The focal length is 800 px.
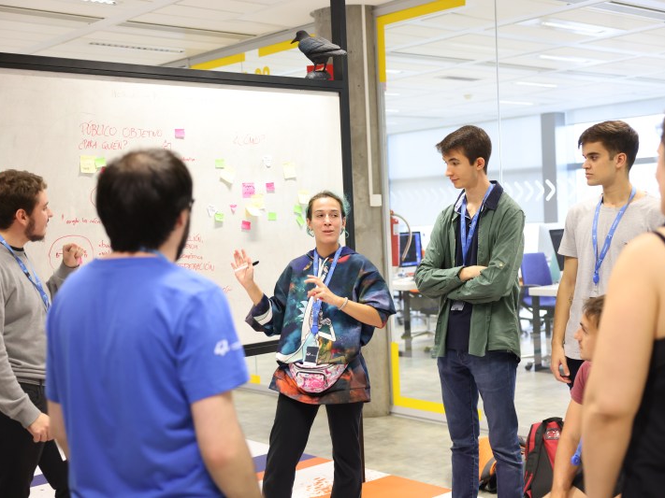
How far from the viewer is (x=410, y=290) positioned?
6.32 meters

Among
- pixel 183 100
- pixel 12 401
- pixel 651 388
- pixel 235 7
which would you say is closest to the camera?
pixel 651 388

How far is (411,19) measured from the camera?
5.65m

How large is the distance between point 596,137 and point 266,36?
14.9 feet

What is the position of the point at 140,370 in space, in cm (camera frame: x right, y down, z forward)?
(-33, 21, 138)

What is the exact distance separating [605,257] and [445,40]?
3.02 metres

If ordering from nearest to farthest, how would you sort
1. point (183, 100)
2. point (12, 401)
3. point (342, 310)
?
point (12, 401) → point (342, 310) → point (183, 100)

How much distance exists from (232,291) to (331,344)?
3.39 ft

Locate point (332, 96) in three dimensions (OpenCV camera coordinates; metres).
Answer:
(0.00, -0.82, 4.34)

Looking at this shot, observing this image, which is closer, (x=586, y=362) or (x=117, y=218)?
(x=117, y=218)

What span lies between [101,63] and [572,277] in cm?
223

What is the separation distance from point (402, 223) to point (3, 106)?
10.9ft

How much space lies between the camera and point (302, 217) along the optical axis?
4.23 m

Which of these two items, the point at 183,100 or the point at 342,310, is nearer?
the point at 342,310

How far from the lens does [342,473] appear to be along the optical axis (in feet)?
10.3

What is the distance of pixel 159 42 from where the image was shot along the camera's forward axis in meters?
7.52

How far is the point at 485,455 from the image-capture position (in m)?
4.33

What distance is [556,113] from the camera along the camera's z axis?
5.02 m

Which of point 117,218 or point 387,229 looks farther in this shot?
point 387,229

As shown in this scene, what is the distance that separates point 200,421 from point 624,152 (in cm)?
220

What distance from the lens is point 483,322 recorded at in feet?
10.5

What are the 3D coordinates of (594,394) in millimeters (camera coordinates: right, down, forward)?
(457, 254, 1398)

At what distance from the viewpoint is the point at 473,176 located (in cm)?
329
